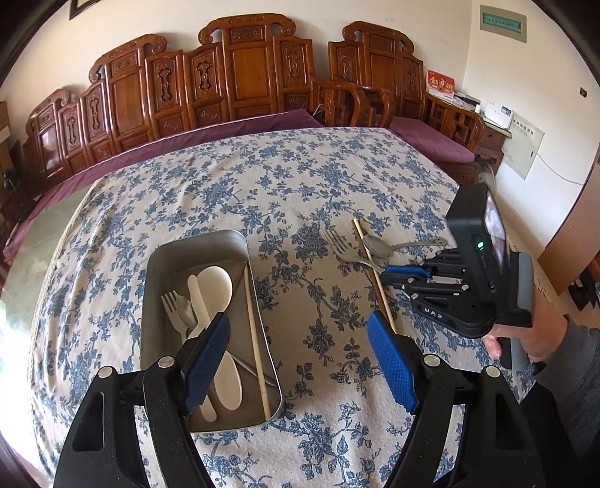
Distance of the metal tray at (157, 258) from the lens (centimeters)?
About 23.9 centimeters from the camera.
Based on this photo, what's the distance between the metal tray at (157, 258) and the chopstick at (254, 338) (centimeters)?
I get 14.8 centimeters.
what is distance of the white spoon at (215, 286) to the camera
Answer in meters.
0.241 meters, roughly.
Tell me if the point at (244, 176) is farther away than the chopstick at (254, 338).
yes
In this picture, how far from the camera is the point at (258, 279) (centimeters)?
Roughly 28.2 centimeters.
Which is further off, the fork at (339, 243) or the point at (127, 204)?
The point at (127, 204) is more distant.
